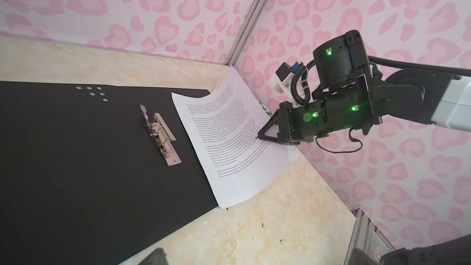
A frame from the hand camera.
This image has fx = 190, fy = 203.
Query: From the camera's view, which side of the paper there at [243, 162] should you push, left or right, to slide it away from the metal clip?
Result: left
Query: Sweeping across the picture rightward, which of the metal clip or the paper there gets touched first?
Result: the metal clip
